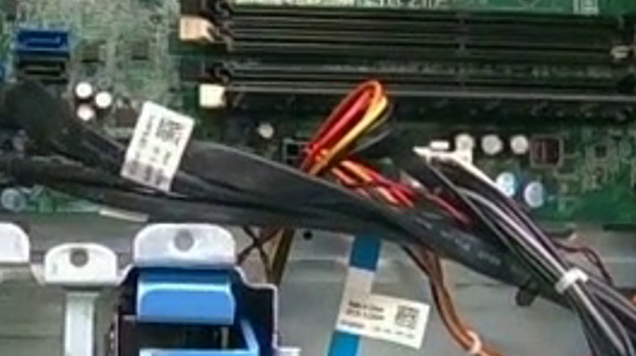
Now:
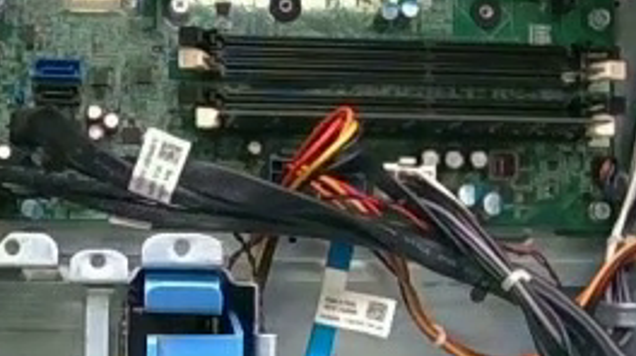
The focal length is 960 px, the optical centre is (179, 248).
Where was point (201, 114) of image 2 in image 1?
[205, 92]
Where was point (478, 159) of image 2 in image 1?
[518, 144]
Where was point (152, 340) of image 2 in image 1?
[146, 355]
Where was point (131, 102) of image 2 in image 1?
[125, 79]
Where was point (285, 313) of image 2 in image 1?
[301, 320]
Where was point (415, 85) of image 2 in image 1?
[446, 60]
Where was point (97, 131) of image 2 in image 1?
[87, 111]
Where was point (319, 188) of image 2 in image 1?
[341, 175]
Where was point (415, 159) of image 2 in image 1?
[447, 144]
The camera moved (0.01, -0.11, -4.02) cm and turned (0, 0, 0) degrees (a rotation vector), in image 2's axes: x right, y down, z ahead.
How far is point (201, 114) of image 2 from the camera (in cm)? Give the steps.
In image 1: (205, 92)
Lens distortion: small
With the camera's turn undone = (205, 92) rotated by (0, 0, 0) degrees = (205, 92)
Disparity in y = 92 - 114 = -22 px
Pixels from centre = 92 - 248 = -156 px
Depth = (focal length * move down - pixels from centre * move ahead) / disparity = (960 * (-0.11) - (-156) * (-4.02)) / (-22) = (-105.6 - 627.12) / (-22) = -732.72 / (-22) = 33.3 cm
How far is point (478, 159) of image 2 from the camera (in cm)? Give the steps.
In image 1: (518, 144)
Lens distortion: small
With the camera's turn undone = (518, 144) rotated by (0, 0, 0) degrees = (518, 144)
Disparity in x = 518 - 478 = 40 px
Pixels from centre = 518 - 179 = 339 px
Depth = (focal length * move right - pixels from centre * move ahead) / disparity = (960 * 0.01 - 339 * (-4.02)) / 40 = (9.6 - (-1362.78)) / 40 = 1372.38 / 40 = 34.3 cm
